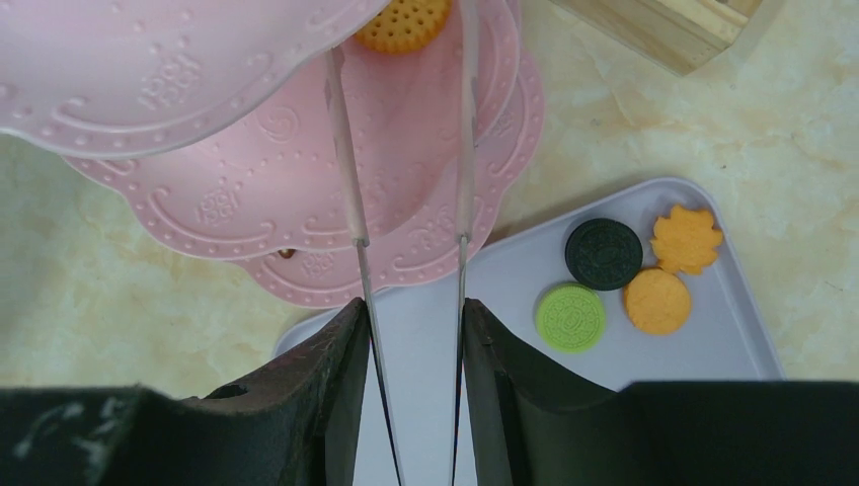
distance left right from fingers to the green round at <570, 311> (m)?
0.095 meters to the right.

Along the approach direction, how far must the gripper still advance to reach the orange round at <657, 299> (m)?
0.072 meters.

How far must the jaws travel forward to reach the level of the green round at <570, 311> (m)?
0.069 meters.

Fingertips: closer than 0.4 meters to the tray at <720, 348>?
Yes.

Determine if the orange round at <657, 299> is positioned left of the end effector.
No.

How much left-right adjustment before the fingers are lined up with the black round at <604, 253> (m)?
0.114 meters to the right.

